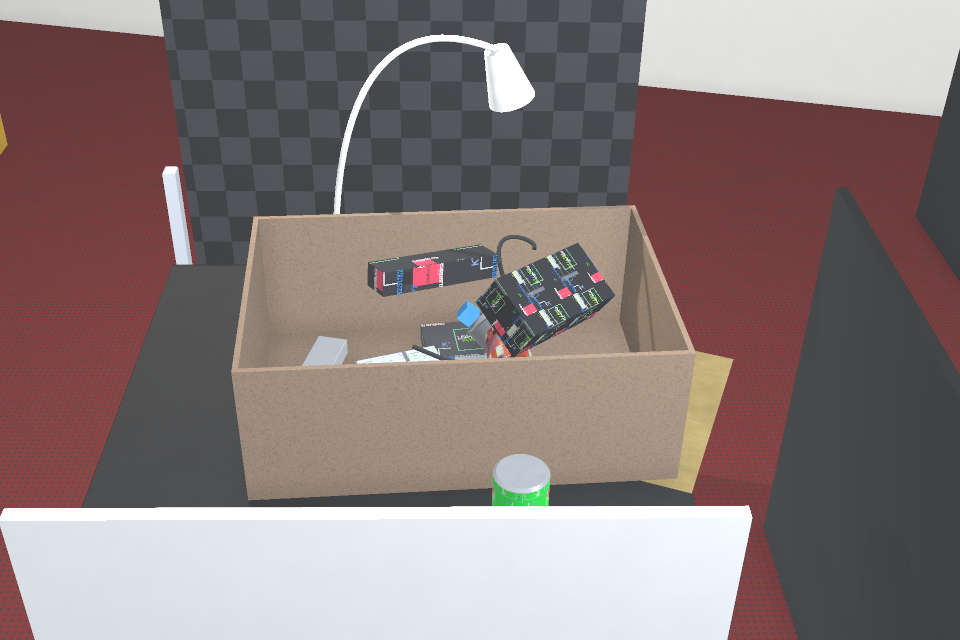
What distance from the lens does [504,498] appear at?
1464 millimetres

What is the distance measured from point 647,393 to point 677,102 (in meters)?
3.011

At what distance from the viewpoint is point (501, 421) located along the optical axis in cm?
154.2

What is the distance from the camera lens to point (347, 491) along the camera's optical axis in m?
1.588

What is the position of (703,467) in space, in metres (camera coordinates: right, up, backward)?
(0.517, -0.341, -2.661)

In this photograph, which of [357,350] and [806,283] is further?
[806,283]

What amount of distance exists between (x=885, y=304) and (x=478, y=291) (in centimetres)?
64.4

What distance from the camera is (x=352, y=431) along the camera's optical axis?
152.9cm

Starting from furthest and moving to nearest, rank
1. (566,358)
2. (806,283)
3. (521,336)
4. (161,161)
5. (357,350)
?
1. (161,161)
2. (806,283)
3. (357,350)
4. (521,336)
5. (566,358)

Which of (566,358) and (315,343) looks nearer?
(566,358)

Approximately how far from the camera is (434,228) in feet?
5.957

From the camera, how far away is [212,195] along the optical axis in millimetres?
2246

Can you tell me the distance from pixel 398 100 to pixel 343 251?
1.446 ft

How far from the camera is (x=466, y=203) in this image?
226.8 cm

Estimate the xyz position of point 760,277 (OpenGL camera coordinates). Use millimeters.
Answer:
(815, 123, -3343)

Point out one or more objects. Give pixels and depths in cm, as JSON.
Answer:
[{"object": "box", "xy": [544, 298], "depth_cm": 161.2}]

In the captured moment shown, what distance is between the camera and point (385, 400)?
1.504 meters

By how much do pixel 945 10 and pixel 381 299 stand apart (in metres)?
3.037
